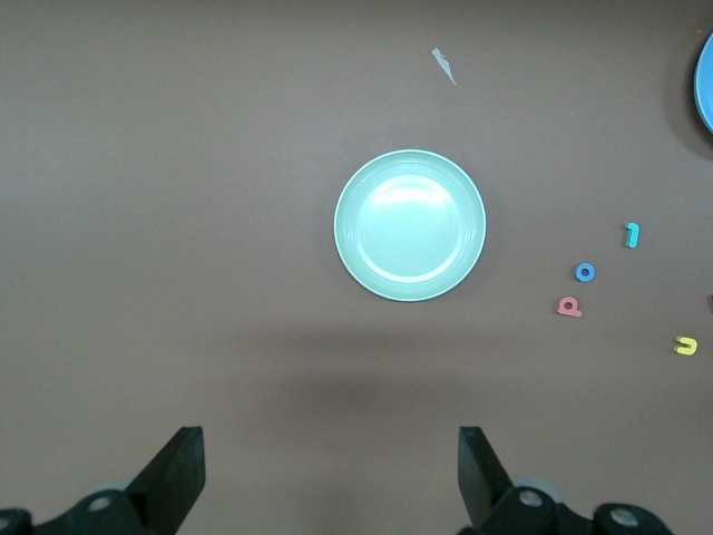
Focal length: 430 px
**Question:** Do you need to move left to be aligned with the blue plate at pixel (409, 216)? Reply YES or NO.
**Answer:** NO

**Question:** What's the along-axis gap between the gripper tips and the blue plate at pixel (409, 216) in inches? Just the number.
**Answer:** 16.8

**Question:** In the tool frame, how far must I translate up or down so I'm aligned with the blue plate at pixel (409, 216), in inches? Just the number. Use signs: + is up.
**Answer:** 3.9

